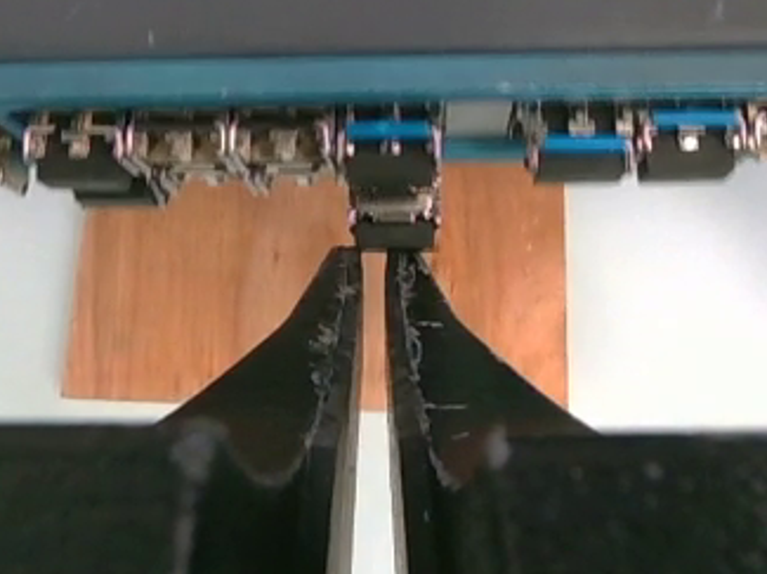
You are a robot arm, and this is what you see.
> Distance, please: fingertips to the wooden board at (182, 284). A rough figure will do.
approximately 276 millimeters
